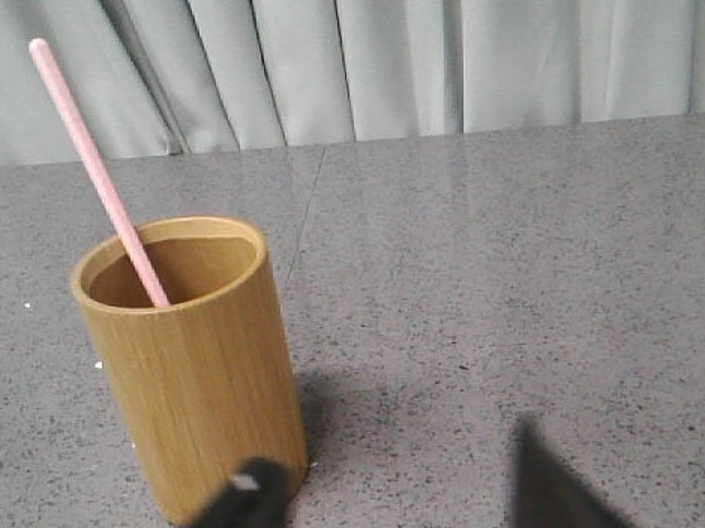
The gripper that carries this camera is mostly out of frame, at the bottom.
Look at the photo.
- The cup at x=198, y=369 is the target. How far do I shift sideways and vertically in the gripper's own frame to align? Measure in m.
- left 0.079m, down 0.059m
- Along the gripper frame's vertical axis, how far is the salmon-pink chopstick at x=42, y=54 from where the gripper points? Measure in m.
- up 0.059m
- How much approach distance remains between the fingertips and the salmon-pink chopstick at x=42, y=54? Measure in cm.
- about 23.0cm
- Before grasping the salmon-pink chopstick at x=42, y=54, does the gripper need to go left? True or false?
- true
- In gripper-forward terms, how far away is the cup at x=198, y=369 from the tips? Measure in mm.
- about 172mm
